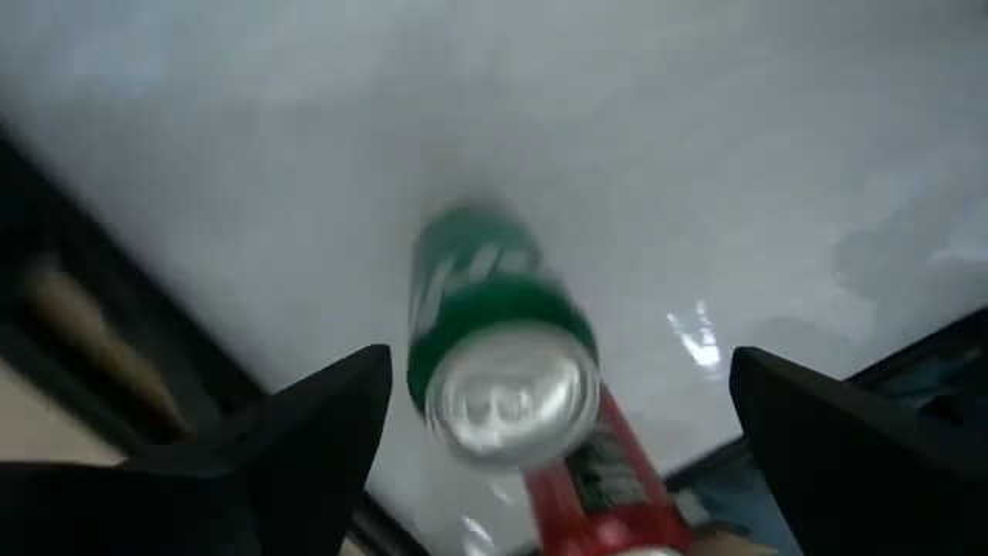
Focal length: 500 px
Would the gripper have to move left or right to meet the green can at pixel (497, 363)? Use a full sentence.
Relative to the end effector, the green can at pixel (497, 363) falls on the left.

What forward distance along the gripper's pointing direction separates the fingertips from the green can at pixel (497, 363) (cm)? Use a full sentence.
The green can at pixel (497, 363) lies ahead of the gripper tips, along the gripper axis, by 3.7 centimetres.

